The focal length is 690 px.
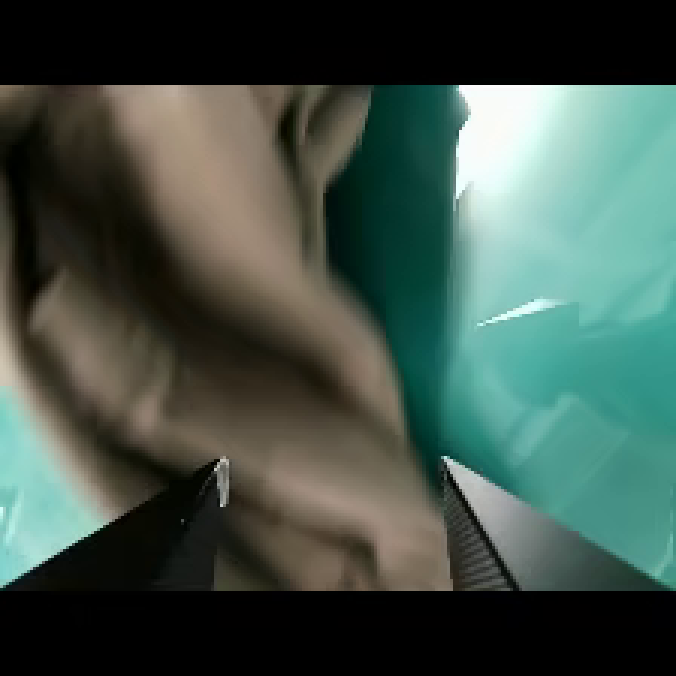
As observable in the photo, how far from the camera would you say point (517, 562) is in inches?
4.91

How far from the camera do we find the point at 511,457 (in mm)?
240

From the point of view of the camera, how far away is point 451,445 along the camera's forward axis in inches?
9.76

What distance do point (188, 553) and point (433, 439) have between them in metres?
0.137

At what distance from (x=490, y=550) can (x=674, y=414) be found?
0.374 feet

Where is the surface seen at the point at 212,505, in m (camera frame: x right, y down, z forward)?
(-0.017, 0.028, 0.148)

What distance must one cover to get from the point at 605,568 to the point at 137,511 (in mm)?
83

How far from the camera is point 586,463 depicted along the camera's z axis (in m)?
0.229

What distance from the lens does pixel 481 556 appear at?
0.143 m

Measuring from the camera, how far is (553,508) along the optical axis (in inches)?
9.27

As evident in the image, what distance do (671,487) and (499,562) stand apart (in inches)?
4.58

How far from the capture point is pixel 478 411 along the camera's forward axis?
24.3cm

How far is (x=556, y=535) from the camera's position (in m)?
0.126

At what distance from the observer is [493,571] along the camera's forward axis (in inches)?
5.38

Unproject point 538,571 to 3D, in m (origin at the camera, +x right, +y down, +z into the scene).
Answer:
(0.042, 0.033, 0.117)

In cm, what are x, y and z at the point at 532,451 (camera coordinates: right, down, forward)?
(8.2, 2.6, 23.7)
